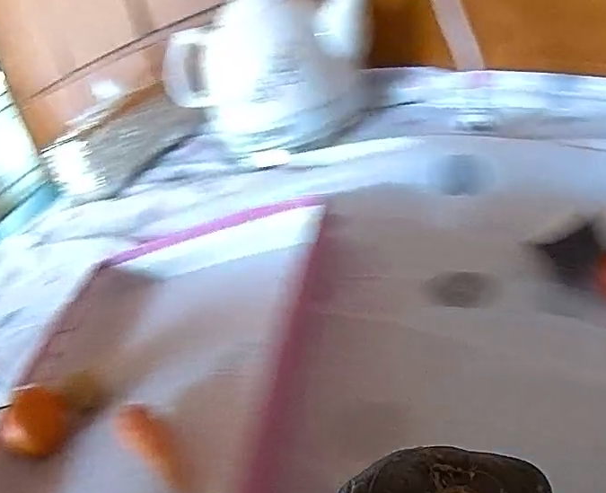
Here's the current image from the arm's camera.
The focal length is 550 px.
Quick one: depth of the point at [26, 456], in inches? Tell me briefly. From the lens, the point at [26, 456] is about 11.3 in away.
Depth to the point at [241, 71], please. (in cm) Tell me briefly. The point at [241, 71] appears at a camera distance of 50.1 cm.
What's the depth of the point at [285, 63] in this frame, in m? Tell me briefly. The distance between the lens and the point at [285, 63] is 0.490 m.
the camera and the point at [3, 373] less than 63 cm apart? Yes.
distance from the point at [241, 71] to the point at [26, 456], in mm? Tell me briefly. Measured point to point, the point at [241, 71] and the point at [26, 456] are 364 mm apart.
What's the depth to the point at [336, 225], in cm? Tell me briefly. The point at [336, 225] is at a depth of 37.1 cm.
